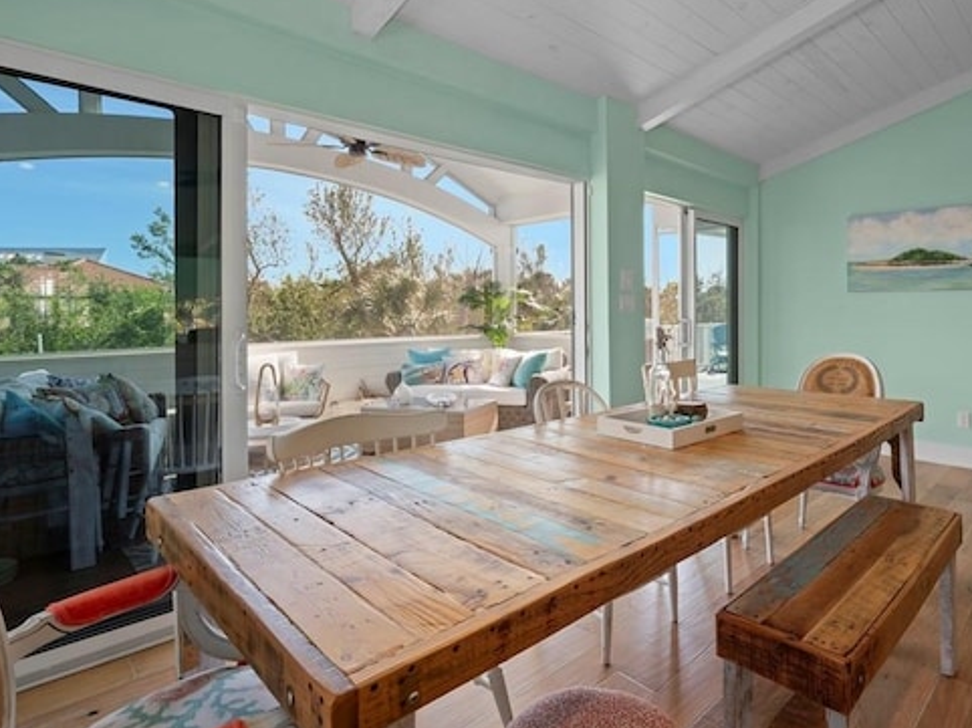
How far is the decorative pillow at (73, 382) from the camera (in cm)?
192.2
